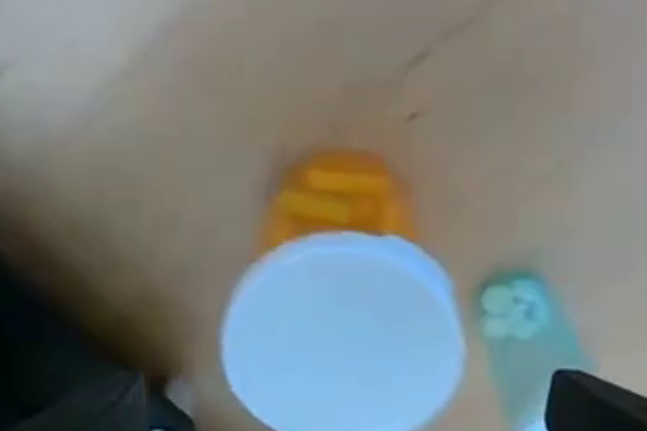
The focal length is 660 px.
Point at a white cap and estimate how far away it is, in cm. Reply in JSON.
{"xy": [342, 322], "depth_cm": 12.4}
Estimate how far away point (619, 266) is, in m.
0.183
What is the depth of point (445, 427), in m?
0.216
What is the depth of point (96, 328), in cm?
20.5
